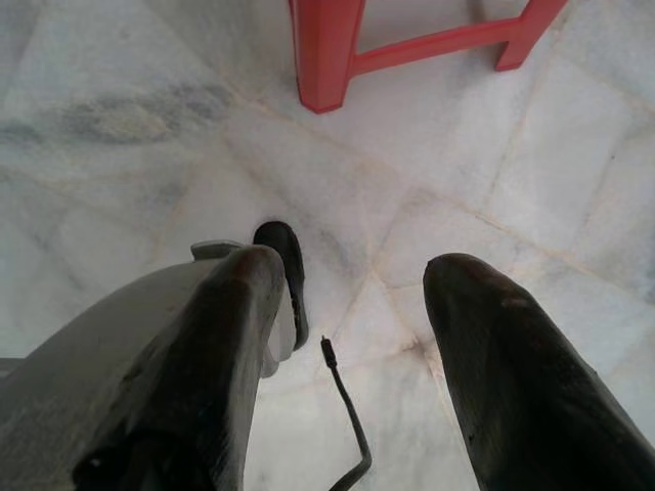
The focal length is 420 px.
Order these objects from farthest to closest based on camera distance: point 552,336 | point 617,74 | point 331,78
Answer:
1. point 617,74
2. point 331,78
3. point 552,336

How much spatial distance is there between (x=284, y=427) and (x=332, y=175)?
0.402 metres

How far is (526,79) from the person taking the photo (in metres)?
0.618

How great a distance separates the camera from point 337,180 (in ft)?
2.048

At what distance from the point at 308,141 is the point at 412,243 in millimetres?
220

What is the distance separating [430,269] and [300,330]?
0.555m

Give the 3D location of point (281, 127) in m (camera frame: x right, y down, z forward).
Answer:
(-0.068, -0.172, 0.620)

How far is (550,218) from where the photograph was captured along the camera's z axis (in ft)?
2.061

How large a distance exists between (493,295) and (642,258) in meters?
0.722

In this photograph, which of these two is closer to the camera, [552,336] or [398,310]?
[552,336]

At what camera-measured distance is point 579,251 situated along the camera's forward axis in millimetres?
634

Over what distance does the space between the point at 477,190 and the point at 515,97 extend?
0.151m

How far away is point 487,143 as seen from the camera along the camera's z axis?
0.622m

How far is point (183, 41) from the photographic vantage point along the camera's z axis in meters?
0.616

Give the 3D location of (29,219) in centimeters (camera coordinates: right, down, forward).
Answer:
(-46.6, -3.6, 64.4)

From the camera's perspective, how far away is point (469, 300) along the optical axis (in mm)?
78

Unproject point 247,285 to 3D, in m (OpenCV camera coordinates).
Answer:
(-0.015, 0.008, 0.078)

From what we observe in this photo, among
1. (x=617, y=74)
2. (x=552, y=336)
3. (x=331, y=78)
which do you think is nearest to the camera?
(x=552, y=336)

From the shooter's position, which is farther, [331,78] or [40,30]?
[40,30]

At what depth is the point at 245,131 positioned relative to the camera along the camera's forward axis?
62.2 cm

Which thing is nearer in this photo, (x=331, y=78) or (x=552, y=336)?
(x=552, y=336)

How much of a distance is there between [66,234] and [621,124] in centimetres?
87.2

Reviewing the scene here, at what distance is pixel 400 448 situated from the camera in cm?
65.8
